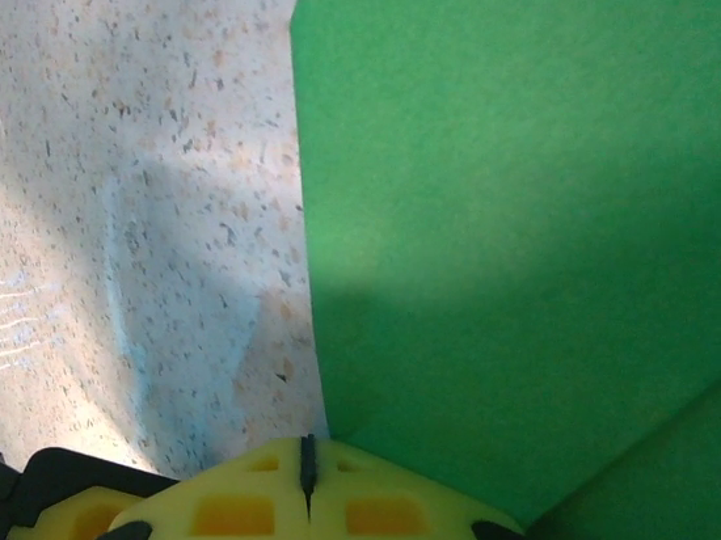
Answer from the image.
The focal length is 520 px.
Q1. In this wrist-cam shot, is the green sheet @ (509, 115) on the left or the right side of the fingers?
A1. I'd say right.

